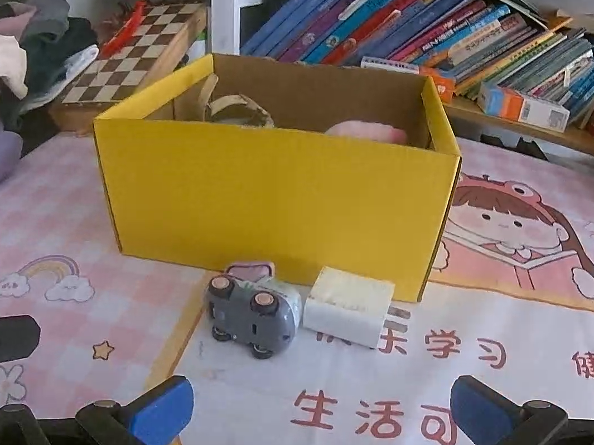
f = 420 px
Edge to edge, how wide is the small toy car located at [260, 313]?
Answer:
57 millimetres.
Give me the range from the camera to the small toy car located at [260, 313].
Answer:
234 millimetres.
